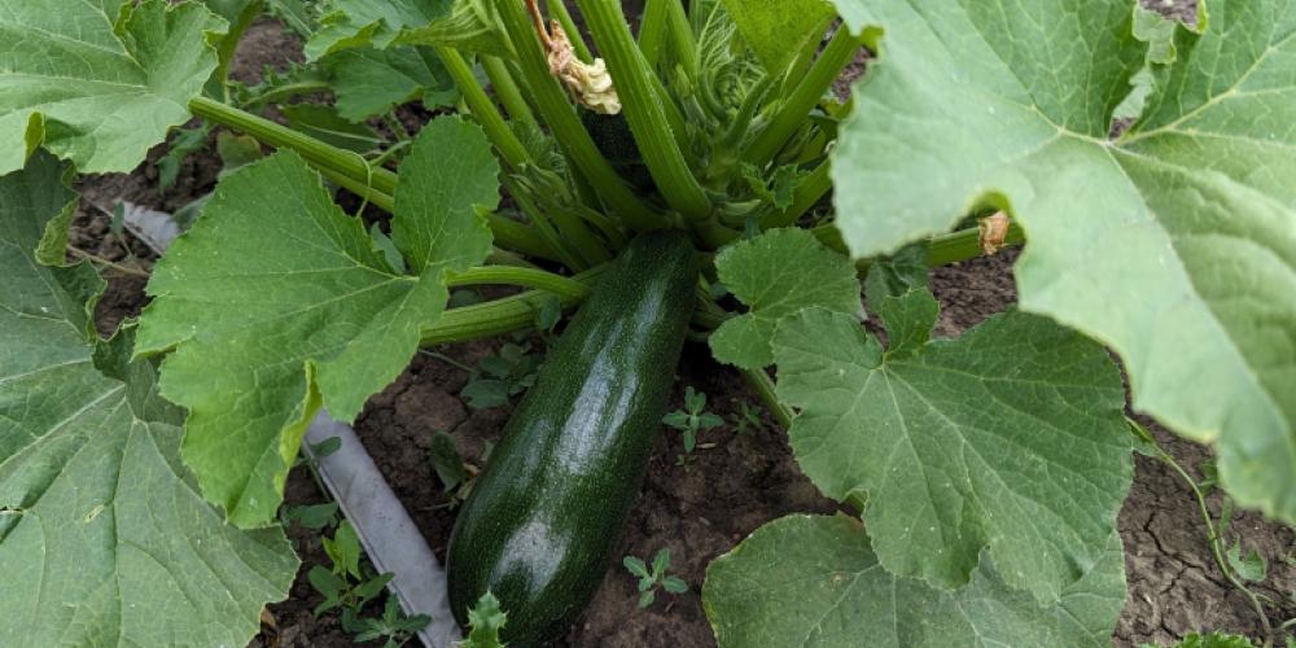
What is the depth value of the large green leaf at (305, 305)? 61.4cm
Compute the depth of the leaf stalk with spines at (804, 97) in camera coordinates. 69.9cm
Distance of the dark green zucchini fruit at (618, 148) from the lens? 75.1cm
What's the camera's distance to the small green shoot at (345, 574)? 71.0cm
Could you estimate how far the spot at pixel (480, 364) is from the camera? 79.7cm
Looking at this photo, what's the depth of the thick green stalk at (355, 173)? 73.1cm
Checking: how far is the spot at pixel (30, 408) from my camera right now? 65.9cm
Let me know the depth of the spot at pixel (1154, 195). 52.4cm
